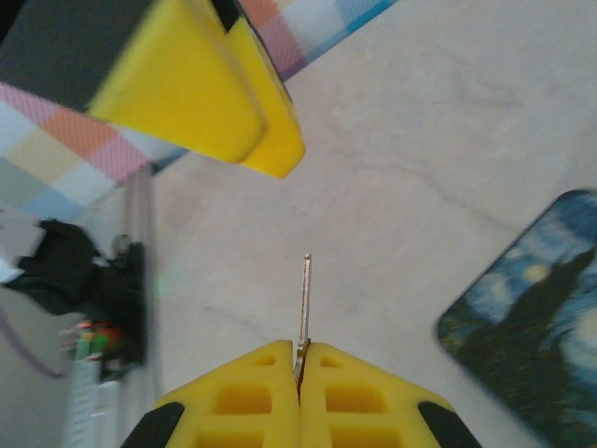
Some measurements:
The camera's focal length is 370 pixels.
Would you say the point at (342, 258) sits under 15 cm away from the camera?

No

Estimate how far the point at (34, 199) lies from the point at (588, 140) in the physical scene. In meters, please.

Roughly 0.835 m in a straight line.

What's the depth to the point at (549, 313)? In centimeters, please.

Roughly 19.0 cm from the viewpoint.

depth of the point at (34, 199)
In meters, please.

The point at (34, 199) sits about 0.690 m away.

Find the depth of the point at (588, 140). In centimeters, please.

Its depth is about 30.7 cm.

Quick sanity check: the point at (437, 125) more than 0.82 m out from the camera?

No

